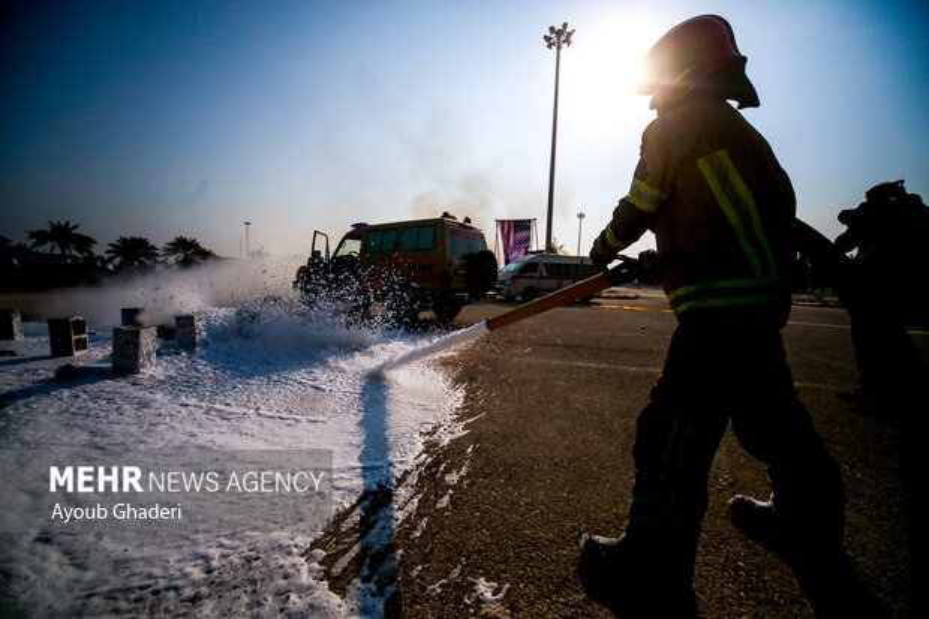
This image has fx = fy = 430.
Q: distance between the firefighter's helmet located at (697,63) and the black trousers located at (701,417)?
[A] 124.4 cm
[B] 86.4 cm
A
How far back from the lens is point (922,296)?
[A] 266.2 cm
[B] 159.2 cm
B
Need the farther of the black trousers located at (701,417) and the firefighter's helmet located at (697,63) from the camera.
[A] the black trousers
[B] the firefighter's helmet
B
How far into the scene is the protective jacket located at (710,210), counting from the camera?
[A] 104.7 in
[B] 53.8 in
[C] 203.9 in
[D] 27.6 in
B
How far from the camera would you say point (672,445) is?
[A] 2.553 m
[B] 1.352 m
B
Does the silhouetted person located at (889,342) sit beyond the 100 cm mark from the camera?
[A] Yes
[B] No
A
